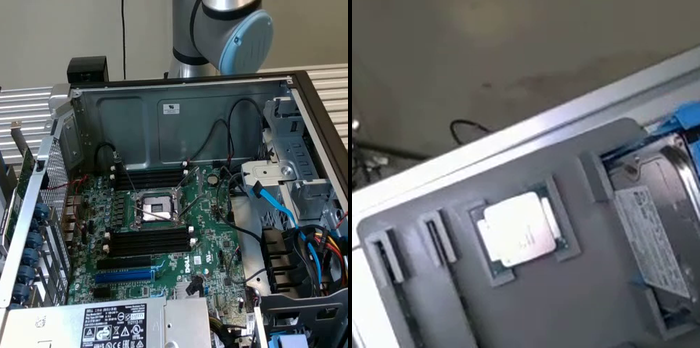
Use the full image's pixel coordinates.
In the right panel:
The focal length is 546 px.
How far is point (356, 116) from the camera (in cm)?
124.9
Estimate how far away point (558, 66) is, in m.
1.26
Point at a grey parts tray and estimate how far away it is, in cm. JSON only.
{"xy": [590, 307], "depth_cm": 36.9}
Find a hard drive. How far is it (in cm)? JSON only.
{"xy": [677, 246], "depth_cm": 26.6}
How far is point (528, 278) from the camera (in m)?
0.37
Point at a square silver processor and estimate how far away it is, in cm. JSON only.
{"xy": [521, 232], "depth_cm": 35.8}
